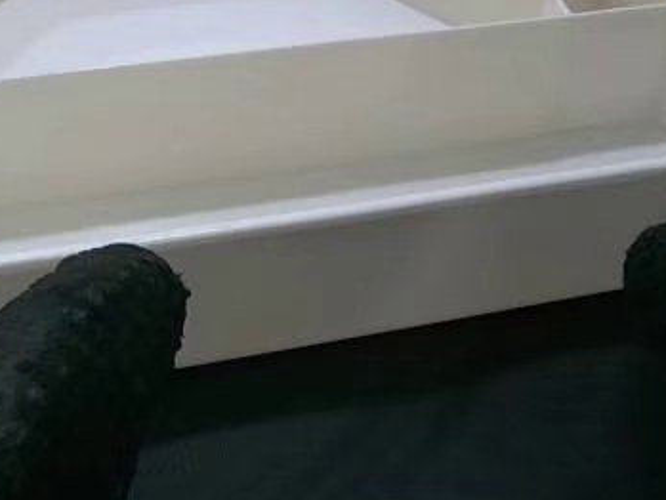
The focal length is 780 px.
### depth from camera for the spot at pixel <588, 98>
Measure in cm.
20.1 centimetres

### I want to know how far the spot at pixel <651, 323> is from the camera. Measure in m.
0.096 metres

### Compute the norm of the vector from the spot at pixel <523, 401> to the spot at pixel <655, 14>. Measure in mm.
103 millimetres

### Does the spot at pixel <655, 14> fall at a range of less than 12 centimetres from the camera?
no

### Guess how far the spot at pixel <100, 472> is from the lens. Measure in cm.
7.4 centimetres

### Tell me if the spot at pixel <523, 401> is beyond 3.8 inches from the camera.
yes

